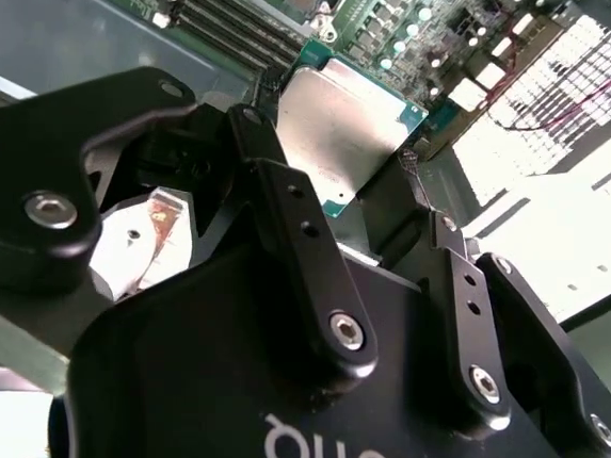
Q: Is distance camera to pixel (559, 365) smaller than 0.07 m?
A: No
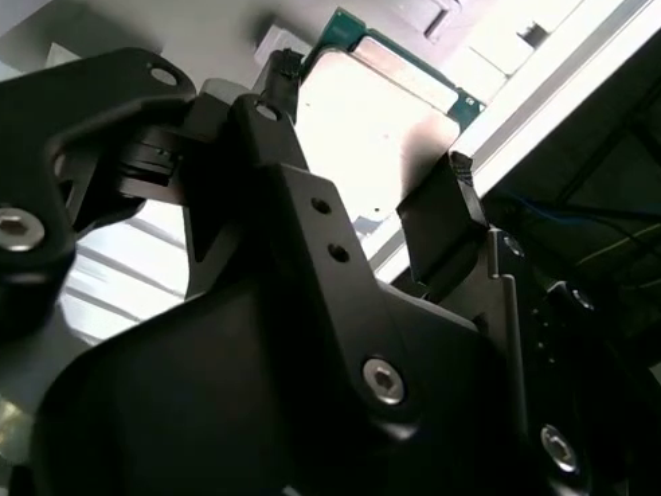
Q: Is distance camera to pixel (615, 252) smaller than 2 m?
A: Yes
